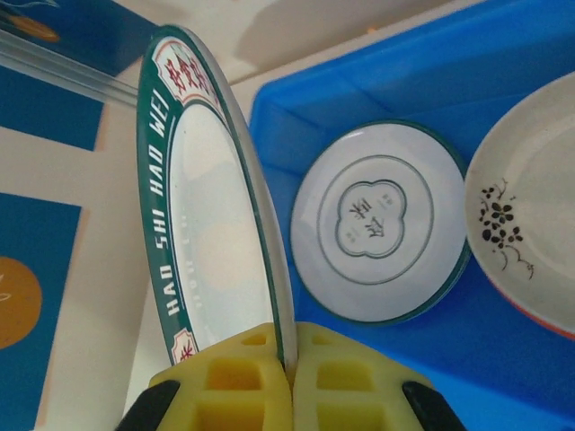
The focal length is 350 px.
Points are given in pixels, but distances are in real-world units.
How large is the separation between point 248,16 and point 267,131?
162 millimetres

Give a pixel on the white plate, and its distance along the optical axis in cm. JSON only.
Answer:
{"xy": [378, 219], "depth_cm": 31.1}

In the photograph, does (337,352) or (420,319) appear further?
(420,319)

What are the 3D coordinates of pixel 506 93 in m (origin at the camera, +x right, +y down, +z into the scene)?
(0.162, -0.089, 0.257)

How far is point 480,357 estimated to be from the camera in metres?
0.247

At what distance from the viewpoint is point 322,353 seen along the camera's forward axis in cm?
7.4

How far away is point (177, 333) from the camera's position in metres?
0.207

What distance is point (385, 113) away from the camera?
325 millimetres

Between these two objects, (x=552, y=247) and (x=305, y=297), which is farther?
(x=305, y=297)

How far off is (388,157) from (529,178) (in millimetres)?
115

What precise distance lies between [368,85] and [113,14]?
1.226 ft

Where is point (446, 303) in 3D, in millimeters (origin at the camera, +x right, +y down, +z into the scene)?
(124, 68, 270)

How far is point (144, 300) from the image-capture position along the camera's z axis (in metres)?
0.741

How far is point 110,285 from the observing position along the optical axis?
69.7 cm

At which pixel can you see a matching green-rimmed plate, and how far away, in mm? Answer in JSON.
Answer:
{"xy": [210, 224], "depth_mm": 167}

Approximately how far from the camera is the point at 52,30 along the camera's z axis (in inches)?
20.77

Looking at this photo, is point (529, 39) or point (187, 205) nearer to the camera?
point (187, 205)

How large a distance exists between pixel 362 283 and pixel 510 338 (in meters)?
0.114

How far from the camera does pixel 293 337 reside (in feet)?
0.243
